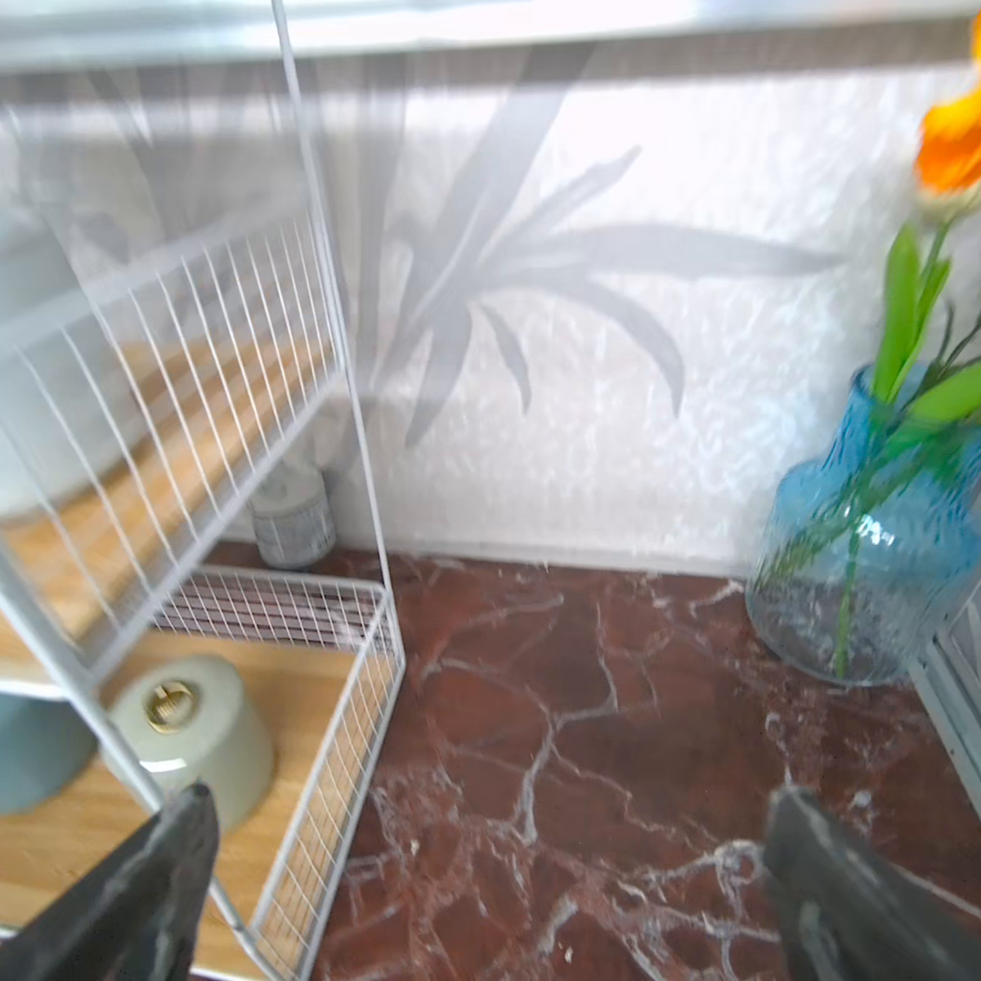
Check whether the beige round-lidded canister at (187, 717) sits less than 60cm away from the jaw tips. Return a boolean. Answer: true
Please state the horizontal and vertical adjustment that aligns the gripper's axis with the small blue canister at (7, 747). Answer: left by 28.8cm, down by 18.4cm
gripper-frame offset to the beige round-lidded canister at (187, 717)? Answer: left by 16.8cm, down by 15.1cm, forward by 15.8cm
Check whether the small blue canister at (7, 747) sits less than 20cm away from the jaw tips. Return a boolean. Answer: false
